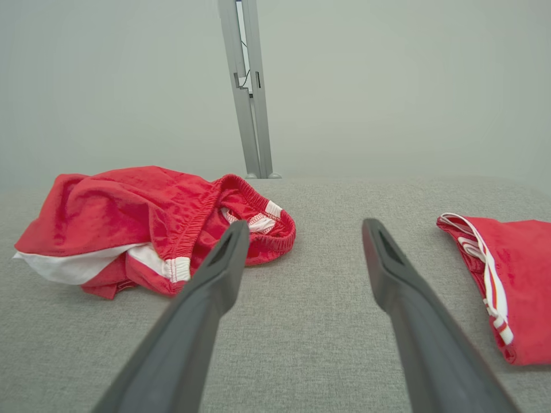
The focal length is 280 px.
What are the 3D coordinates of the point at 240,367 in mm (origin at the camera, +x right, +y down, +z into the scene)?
(-26, 122, 214)

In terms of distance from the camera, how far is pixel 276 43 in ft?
2.046

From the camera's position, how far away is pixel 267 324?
0.241 meters

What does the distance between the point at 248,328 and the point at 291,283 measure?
59mm

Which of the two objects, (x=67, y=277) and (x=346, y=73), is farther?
(x=346, y=73)

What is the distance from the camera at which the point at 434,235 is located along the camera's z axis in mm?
316

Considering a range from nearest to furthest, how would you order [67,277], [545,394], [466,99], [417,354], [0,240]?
[417,354] → [545,394] → [67,277] → [0,240] → [466,99]

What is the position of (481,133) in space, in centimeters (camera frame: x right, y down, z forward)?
(50.5, -17.9, 65.1)

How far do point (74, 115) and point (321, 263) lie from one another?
83.1cm

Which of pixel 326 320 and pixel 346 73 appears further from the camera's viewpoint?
pixel 346 73

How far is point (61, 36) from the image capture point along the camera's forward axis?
0.683 m

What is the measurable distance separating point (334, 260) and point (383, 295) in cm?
21.5

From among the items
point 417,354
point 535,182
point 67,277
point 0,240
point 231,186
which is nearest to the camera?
point 417,354

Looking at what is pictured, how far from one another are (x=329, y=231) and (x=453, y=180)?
0.256m

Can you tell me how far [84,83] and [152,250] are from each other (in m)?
0.689

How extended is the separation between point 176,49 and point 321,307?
67.1 centimetres

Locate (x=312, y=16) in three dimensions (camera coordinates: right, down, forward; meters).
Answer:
(0.078, -0.402, 0.584)

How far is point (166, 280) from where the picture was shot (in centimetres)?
26.2

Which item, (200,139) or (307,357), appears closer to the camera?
(307,357)

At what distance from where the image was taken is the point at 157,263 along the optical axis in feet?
0.887

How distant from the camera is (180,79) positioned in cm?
69.8

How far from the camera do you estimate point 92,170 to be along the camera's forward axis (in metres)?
0.874

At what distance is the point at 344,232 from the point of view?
0.333m
